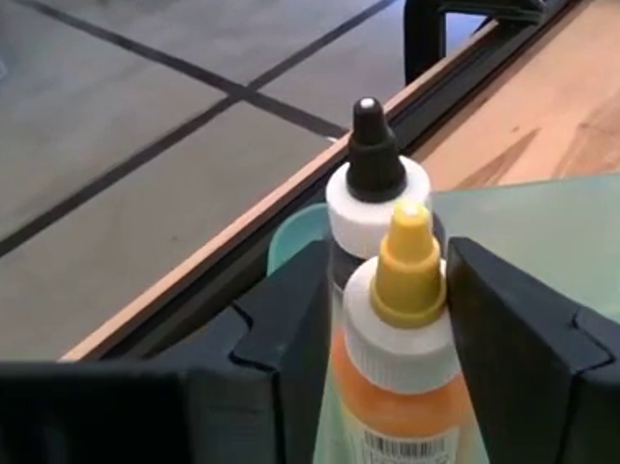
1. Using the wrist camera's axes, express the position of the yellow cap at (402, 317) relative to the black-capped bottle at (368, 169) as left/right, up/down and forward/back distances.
Right: 0.005 m, down: 0.027 m, back: 0.023 m
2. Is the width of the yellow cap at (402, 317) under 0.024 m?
Yes
